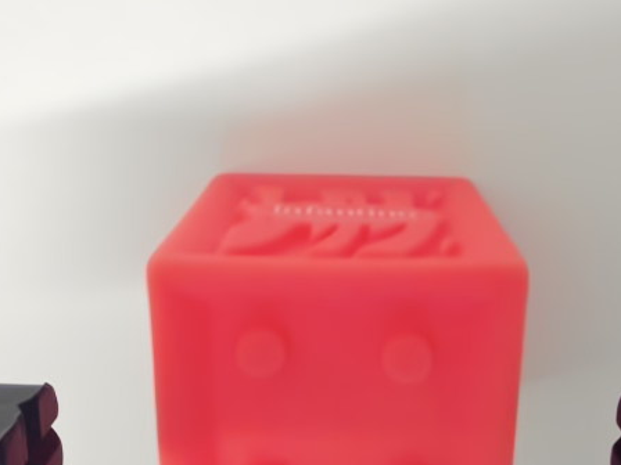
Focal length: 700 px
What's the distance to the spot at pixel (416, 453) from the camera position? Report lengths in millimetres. Its depth is about 107 millimetres.
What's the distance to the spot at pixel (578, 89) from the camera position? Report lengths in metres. I'd estimate 0.139 metres.
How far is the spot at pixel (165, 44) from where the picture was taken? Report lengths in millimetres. Roughly 141 millimetres.
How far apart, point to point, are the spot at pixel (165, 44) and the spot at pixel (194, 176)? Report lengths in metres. About 0.027 metres apart.
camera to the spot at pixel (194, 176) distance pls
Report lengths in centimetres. It's 14.9 centimetres away.
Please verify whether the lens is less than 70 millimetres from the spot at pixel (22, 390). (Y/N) N
